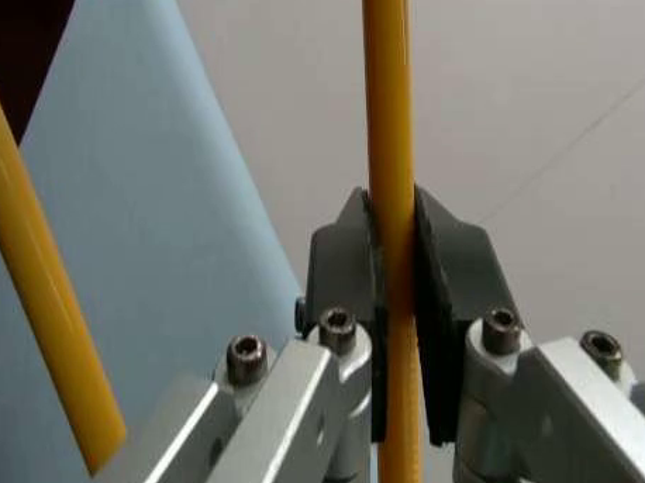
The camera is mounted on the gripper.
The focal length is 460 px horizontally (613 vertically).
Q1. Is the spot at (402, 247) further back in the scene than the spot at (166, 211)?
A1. nope

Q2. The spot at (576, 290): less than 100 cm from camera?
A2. yep

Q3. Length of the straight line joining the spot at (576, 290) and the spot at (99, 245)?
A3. It comes to 65.4 cm.

